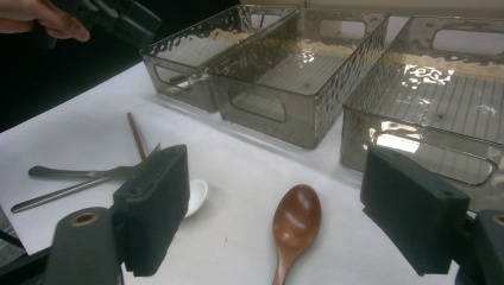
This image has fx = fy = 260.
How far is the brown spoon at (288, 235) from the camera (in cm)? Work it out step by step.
True span ≈ 3.6 cm
Edges: (273, 235), (316, 235)
Span in the image = 316 - 273 = 43 px
Distance = focal length * true span / span in the image = 260 * 3.6 / 43 = 21.8 cm
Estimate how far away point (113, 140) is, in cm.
38.1
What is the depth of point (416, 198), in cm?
7.3
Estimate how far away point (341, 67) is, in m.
0.290
